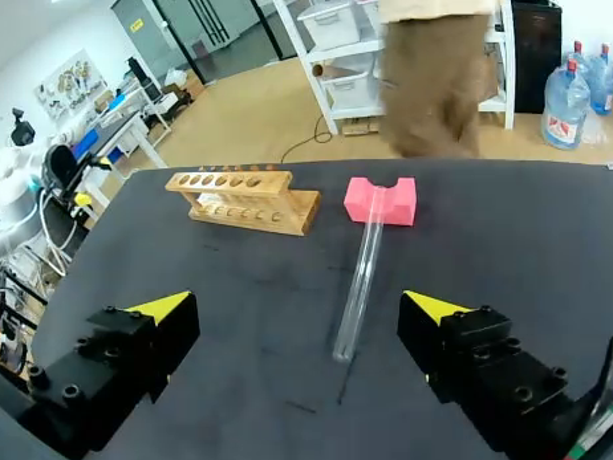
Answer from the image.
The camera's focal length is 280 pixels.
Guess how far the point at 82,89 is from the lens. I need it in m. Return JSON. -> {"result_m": 3.033}
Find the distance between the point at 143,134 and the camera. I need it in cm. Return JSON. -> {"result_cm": 332.6}
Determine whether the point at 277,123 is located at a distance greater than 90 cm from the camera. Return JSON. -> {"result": true}
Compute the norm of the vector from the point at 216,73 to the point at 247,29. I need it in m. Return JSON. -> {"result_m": 0.998}
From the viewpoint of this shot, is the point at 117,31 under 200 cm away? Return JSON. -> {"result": false}
